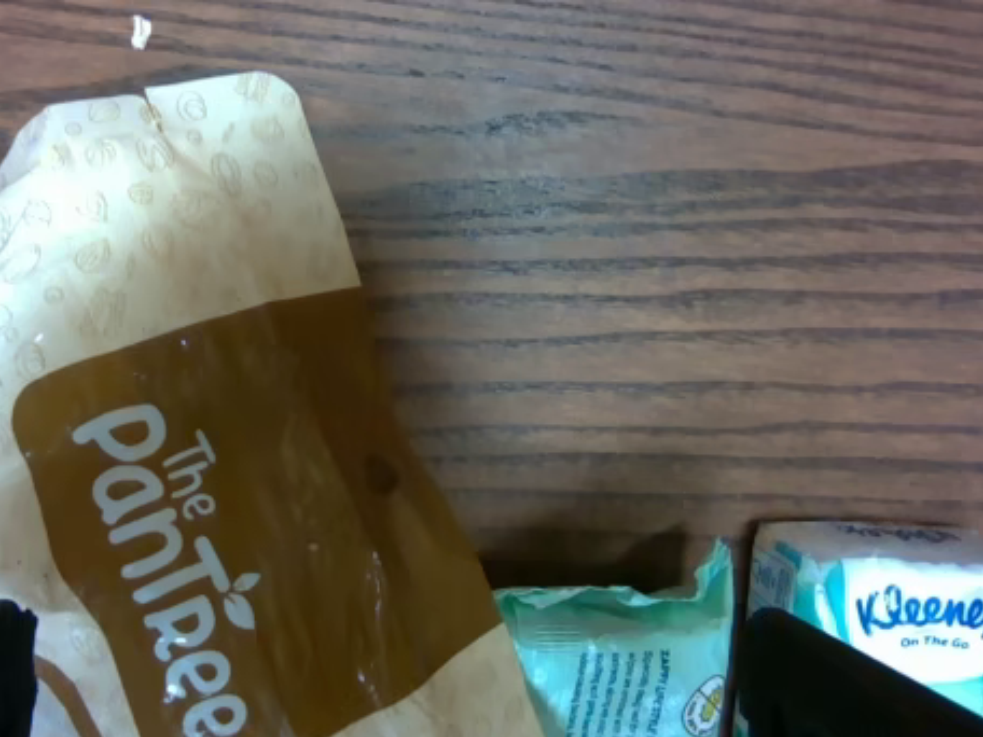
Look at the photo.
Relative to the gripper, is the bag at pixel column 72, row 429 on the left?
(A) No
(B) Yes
(B) Yes
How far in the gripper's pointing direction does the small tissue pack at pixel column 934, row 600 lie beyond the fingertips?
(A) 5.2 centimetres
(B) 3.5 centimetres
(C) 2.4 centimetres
(B) 3.5 centimetres
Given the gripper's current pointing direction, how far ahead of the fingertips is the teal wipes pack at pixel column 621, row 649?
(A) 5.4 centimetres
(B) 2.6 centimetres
(B) 2.6 centimetres
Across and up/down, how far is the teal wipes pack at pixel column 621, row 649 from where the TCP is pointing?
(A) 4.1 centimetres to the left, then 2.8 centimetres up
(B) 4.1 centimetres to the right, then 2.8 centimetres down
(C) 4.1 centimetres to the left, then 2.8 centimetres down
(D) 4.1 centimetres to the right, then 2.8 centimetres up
(B) 4.1 centimetres to the right, then 2.8 centimetres down
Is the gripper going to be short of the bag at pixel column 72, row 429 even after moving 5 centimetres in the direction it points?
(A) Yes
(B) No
(B) No
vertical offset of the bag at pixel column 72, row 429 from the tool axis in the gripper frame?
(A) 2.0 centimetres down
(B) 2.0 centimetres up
(B) 2.0 centimetres up
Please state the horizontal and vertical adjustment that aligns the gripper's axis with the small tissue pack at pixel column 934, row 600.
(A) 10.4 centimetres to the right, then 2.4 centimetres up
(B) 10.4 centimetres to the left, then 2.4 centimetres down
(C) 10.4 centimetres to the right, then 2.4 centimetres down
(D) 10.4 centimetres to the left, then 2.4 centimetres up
(C) 10.4 centimetres to the right, then 2.4 centimetres down
